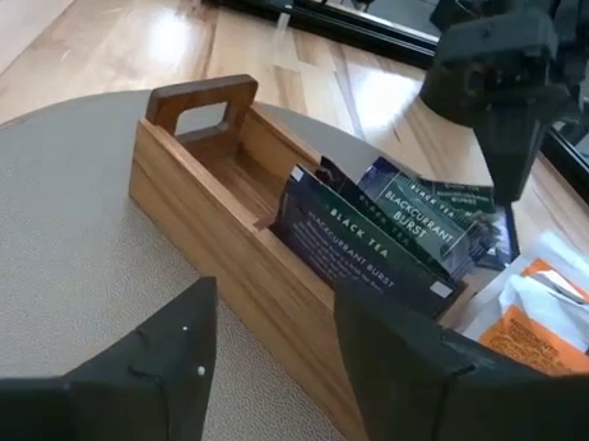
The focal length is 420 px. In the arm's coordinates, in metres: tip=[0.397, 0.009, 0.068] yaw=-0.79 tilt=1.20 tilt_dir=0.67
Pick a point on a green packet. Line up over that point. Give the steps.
Green packet: at (459, 253)
Going straight down, the gripper lands at: (211, 417)
Offset right in the image ~ 0.075 m
Offset up in the image ~ 0.039 m
Image right, in the arm's axes = (cos(yaw), sin(yaw)) = (cos(-0.79), sin(-0.79)) = (0.704, -0.710)
Image up, in the arm's axes = (-sin(yaw), cos(yaw)) = (0.710, 0.704)
Move = offset right * image right + offset up * image up = 0.075 * (0.704, -0.710) + 0.039 * (0.710, 0.704) = (0.080, -0.026) m
Target = tip + move = (0.397, 0.009) + (0.080, -0.026) = (0.477, -0.017) m
Length of the move = sqrt(0.080**2 + (-0.026)**2) = 0.084 m
Lined up before moving (within 0.02 m)? 0.084 >= 0.02, so no
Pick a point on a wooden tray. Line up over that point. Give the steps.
Wooden tray: at (199, 182)
Going straight down, the gripper lands at: (211, 417)
Offset right in the image ~ -0.023 m
Offset up in the image ~ 0.078 m
Image right, in the arm's axes = (cos(yaw), sin(yaw)) = (cos(-0.79), sin(-0.79)) = (0.704, -0.710)
Image up, in the arm's axes = (-sin(yaw), cos(yaw)) = (0.710, 0.704)
Move = offset right * image right + offset up * image up = -0.023 * (0.704, -0.710) + 0.078 * (0.710, 0.704) = (0.039, 0.071) m
Target = tip + move = (0.397, 0.009) + (0.039, 0.071) = (0.436, 0.080) m
Length of the move = sqrt(0.039**2 + 0.071**2) = 0.081 m
Lined up before moving (within 0.02 m)? 0.081 >= 0.02, so no
